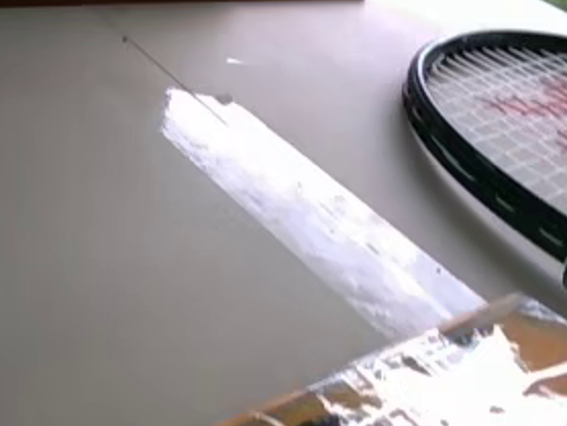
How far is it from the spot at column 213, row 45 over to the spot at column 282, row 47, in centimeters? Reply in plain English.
The spot at column 213, row 45 and the spot at column 282, row 47 are 4.7 centimeters apart.
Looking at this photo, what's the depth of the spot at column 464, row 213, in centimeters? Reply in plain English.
The camera is separated from the spot at column 464, row 213 by 37.9 centimeters.
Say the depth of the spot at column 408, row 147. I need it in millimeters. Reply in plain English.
Looking through the camera, the spot at column 408, row 147 is about 421 millimeters away.
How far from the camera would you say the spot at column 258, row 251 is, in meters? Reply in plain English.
Looking through the camera, the spot at column 258, row 251 is about 0.317 meters away.
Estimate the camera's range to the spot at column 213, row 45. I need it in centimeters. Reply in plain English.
The spot at column 213, row 45 sits 47.6 centimeters from the camera.
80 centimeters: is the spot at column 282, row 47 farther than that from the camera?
No.
